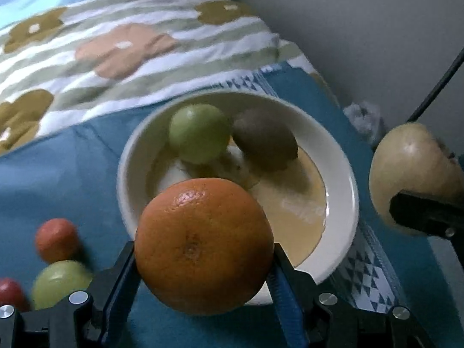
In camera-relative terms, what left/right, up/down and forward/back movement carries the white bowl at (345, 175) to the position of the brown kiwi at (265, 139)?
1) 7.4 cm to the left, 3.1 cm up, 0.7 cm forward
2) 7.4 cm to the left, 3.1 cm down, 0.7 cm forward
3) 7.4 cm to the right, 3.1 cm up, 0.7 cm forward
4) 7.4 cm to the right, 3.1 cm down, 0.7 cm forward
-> 1) 7.4 cm to the left, 3.1 cm up, 0.7 cm forward
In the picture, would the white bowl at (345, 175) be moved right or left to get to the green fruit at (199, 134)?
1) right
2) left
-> 2) left
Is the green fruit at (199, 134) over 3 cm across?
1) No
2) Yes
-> 2) Yes
